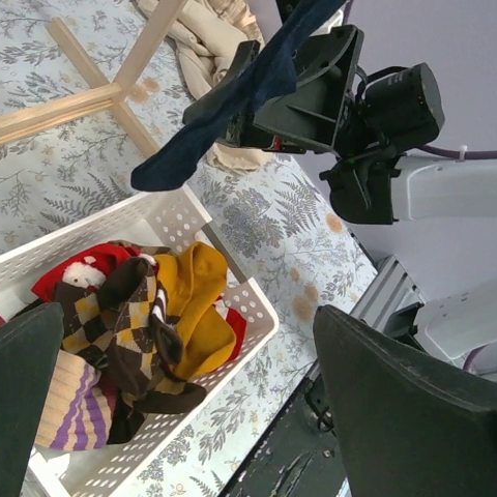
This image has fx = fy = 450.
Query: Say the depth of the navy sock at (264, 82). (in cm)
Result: 28.4
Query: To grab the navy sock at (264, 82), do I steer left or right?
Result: right
